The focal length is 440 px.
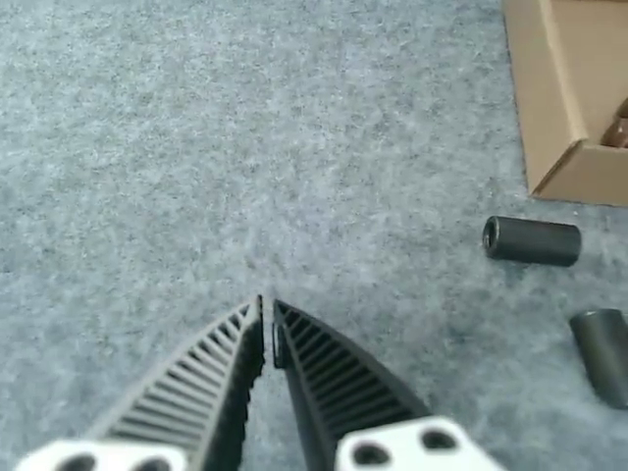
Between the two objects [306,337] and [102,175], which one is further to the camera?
[102,175]

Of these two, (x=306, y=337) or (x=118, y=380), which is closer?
(x=306, y=337)

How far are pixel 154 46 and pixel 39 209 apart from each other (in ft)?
0.39

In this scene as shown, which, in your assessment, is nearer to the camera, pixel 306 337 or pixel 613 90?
pixel 306 337

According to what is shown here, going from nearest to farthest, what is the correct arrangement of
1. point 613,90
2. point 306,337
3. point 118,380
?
point 306,337 < point 118,380 < point 613,90

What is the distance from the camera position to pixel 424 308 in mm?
193

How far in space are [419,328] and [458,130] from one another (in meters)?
0.11

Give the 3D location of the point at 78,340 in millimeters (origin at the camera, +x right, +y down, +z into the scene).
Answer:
(-99, 43, 188)

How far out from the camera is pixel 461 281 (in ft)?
0.65

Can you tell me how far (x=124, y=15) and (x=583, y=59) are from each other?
281 mm

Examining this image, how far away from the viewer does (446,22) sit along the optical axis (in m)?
0.27

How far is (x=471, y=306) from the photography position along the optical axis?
19.3 centimetres

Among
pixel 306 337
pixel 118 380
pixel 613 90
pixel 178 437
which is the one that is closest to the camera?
pixel 178 437

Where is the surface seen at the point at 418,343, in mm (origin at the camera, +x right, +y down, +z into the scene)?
(44, 44, 186)

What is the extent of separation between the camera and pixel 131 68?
25.7cm

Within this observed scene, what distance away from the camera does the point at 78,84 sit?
25.1 centimetres

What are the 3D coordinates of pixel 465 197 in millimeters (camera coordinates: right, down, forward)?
(75, -20, 218)

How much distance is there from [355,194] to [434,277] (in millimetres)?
55

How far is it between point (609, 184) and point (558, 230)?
3.5cm

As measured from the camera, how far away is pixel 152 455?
72 millimetres

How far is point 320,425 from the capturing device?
8.5cm

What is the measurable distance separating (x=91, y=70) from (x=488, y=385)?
10.40 inches

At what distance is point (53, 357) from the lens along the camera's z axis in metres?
0.18
